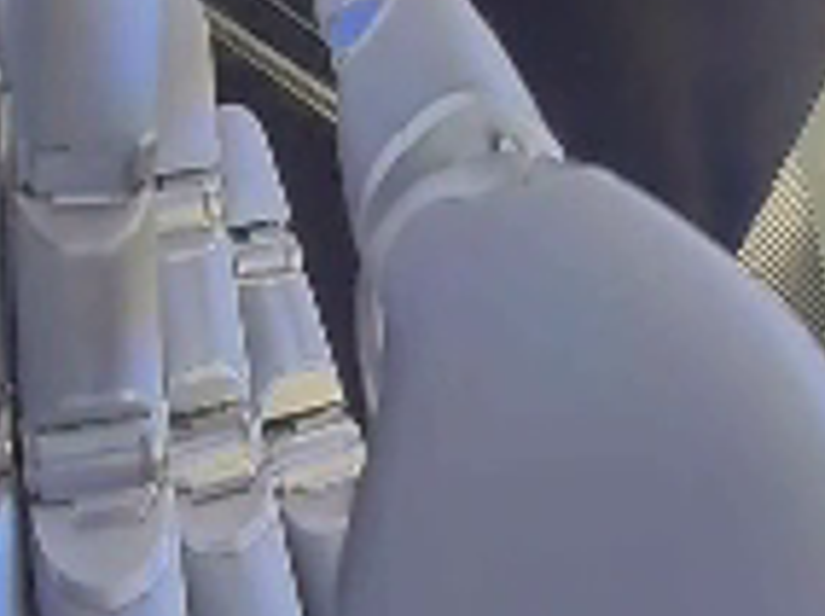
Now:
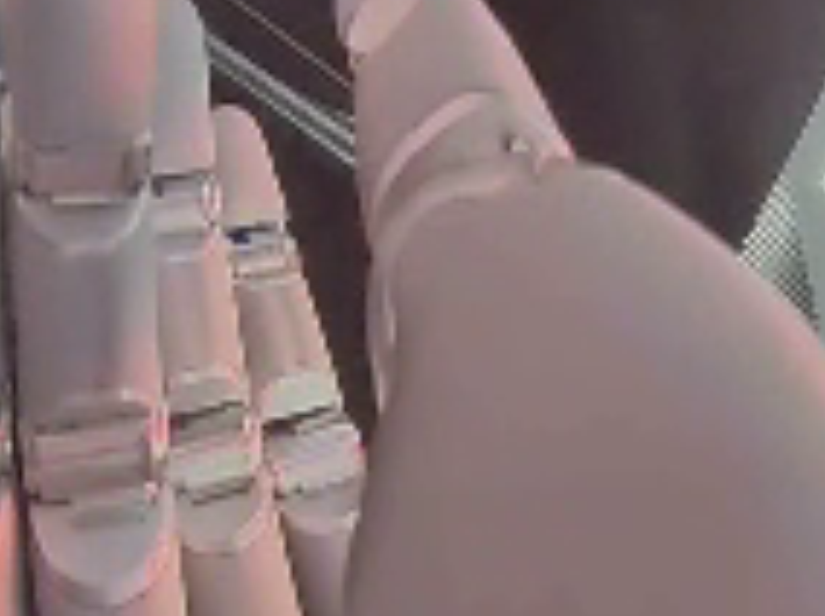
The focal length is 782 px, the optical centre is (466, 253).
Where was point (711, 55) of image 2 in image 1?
[723, 34]
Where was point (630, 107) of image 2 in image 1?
[634, 94]
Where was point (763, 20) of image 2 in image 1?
[774, 0]
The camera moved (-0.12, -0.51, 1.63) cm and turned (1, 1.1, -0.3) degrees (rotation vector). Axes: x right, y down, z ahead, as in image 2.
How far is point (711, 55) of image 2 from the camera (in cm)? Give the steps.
Match in image 1: (723, 34)
Lens distortion: too large to triangulate
Estimated depth ~ 133.8 cm
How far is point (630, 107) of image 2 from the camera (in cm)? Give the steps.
Match in image 1: (634, 94)
Lens distortion: too large to triangulate
Estimated depth ~ 135.5 cm
